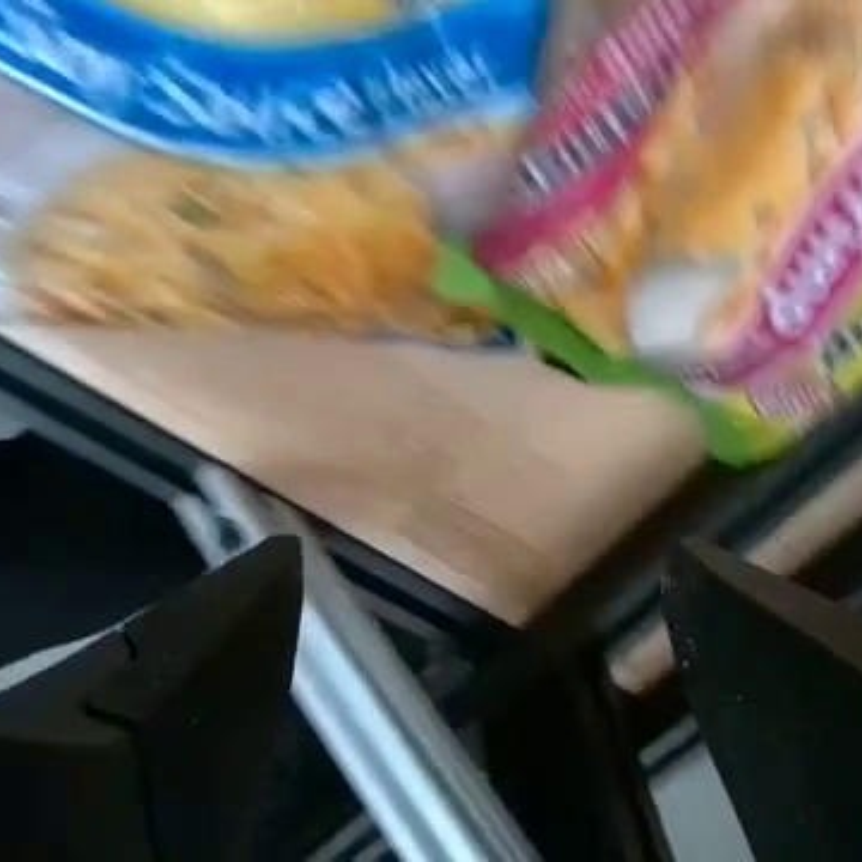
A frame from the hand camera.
Is the gap between the gripper fingertips and the blue packet at x=125, y=144 at most 40 mm, measured in a straight line? True or false? Answer: False.
right or left: the red-and-yellow packet at x=822, y=216 position relative to gripper in the photo? Answer: right
